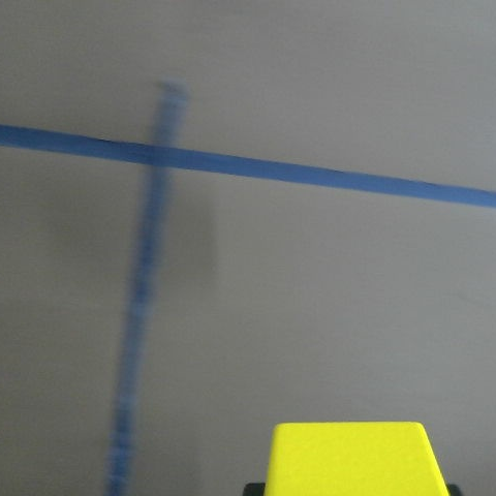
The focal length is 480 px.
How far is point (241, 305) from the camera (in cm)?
26.2
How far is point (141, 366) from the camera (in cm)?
25.4
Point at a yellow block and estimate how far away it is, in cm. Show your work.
Location: (331, 459)
Endpoints: (270, 458), (435, 458)
Apparent span = 435 − 270 = 165 px
Real span ≈ 4.8 cm
Depth = focal length × real span / apparent span = 480 × 4.8 / 165 = 14.0 cm
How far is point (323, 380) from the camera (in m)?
0.281
